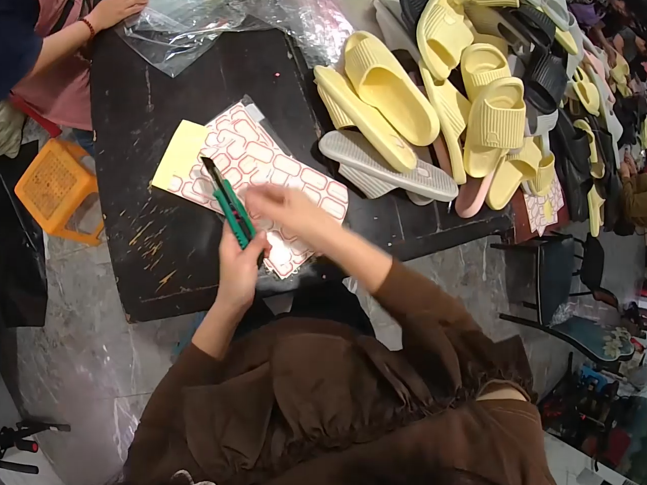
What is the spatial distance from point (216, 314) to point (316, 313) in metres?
0.409

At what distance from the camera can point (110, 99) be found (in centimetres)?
45.4

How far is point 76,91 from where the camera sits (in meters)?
0.521

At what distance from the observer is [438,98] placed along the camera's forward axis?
18.83 inches

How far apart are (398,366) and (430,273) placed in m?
1.552

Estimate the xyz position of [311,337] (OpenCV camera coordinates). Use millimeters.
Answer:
(-9, 85, 271)

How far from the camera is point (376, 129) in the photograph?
19.92 inches

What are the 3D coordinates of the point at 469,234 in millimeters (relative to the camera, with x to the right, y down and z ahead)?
(365, -18, 711)

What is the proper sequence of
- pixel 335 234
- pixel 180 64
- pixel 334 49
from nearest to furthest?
pixel 335 234 < pixel 180 64 < pixel 334 49

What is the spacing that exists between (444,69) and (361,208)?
1.064ft

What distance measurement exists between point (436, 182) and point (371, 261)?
0.265 meters

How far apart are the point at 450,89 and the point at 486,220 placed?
0.370 metres

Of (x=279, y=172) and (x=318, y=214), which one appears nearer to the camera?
(x=318, y=214)

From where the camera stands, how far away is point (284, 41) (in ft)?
1.843

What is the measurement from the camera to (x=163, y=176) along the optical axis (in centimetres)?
48.2

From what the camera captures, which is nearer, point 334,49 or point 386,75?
point 386,75

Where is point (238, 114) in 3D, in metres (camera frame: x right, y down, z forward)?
(-0.150, -0.239, 0.523)

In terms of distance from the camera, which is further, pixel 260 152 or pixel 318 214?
pixel 260 152

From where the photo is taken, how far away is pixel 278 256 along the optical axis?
0.554 m

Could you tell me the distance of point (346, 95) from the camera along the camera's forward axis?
0.514m

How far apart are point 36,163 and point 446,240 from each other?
4.283 feet

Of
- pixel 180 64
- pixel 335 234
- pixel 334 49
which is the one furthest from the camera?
pixel 334 49

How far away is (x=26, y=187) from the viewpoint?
70.7cm
